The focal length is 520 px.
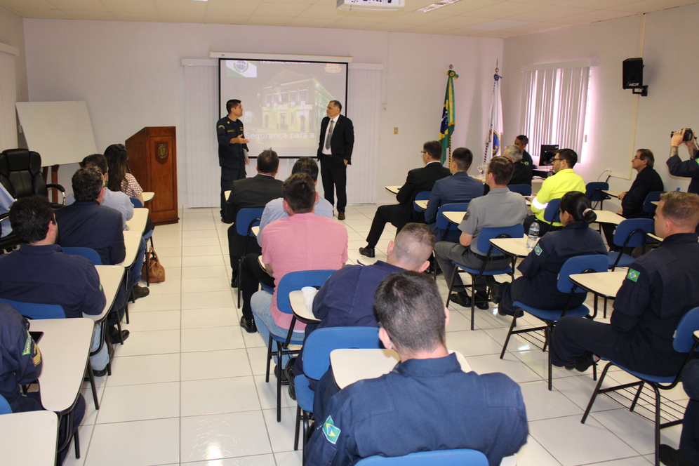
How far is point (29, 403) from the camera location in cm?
202

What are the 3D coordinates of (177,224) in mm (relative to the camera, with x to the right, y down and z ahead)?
(-2539, -129, 7680)

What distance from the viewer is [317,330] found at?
216 centimetres

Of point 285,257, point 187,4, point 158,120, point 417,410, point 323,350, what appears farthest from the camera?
point 158,120

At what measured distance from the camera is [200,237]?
22.8 ft

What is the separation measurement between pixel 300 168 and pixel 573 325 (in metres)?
2.66

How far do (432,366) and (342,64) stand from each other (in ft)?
26.9

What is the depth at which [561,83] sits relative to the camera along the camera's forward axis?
27.1 feet

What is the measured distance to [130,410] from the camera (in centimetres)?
300

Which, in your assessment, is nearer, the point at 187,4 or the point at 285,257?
the point at 285,257

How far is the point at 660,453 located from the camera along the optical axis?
270cm

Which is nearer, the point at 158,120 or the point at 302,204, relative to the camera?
the point at 302,204

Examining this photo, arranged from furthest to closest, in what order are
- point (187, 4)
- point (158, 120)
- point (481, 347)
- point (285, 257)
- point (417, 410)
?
point (158, 120) → point (187, 4) → point (481, 347) → point (285, 257) → point (417, 410)

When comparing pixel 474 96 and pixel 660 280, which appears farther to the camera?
pixel 474 96

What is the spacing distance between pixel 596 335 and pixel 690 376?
559mm

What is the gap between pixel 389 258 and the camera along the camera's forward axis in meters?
2.42

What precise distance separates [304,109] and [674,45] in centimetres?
541

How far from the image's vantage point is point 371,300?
88.0 inches

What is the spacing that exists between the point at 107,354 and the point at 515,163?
5.16m

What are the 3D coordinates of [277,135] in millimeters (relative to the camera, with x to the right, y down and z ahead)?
(-1233, -1678, 8930)

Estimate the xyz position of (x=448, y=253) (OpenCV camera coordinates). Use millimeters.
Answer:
(878, 183, 4605)

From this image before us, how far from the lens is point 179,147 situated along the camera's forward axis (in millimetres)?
8695

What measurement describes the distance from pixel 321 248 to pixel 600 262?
1.80 metres
